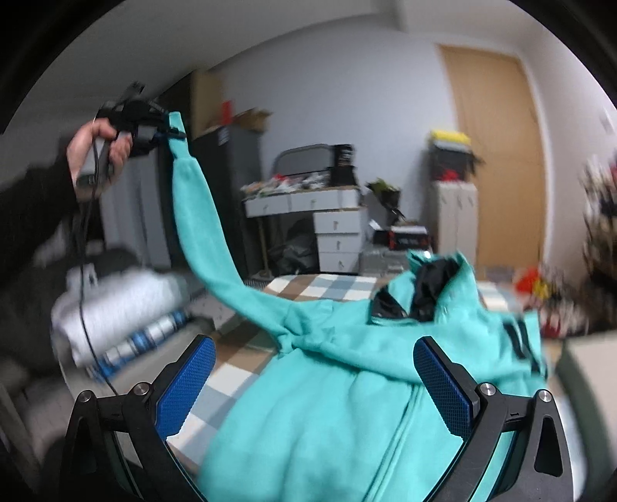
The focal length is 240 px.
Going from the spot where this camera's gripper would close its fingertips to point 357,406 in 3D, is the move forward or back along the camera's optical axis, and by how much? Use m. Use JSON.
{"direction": "forward", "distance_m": 0.126}

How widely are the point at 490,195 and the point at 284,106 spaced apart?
6.473 feet

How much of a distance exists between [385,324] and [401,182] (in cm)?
164.6

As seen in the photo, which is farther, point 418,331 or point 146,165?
point 146,165

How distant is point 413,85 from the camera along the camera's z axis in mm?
1418

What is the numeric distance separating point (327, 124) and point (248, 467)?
2167mm

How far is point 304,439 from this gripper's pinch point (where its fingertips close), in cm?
17.2

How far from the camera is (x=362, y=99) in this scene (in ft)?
5.29

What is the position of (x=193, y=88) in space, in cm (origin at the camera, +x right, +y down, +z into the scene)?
(-120.8, -176.2, 161.3)

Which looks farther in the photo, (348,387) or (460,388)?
(348,387)

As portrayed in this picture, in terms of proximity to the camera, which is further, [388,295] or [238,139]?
[238,139]

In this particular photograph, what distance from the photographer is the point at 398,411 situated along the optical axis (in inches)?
9.18

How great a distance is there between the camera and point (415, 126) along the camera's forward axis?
155.0 centimetres

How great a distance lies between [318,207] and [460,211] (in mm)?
955

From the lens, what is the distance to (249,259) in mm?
2002

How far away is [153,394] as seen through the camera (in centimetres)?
6.2

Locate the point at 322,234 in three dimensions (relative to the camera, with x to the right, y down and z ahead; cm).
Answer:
(4.5, -23.3, 168.0)

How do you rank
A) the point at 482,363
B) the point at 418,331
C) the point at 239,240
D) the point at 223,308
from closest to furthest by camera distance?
the point at 482,363 → the point at 418,331 → the point at 223,308 → the point at 239,240

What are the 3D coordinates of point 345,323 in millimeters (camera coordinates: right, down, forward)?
(57, 106, 453)

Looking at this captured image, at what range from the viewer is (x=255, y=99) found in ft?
6.24

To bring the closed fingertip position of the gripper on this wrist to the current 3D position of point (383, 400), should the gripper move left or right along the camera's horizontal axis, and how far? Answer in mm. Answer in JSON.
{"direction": "right", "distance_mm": 83}

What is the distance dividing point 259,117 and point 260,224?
40.88 inches

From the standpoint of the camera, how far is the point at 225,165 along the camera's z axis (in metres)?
1.71

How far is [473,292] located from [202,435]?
54.2 cm

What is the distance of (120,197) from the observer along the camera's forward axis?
210.4cm

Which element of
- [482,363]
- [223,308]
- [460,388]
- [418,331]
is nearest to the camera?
[460,388]

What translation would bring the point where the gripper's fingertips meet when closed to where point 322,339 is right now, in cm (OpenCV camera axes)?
(1.0, 8.6, 26.9)
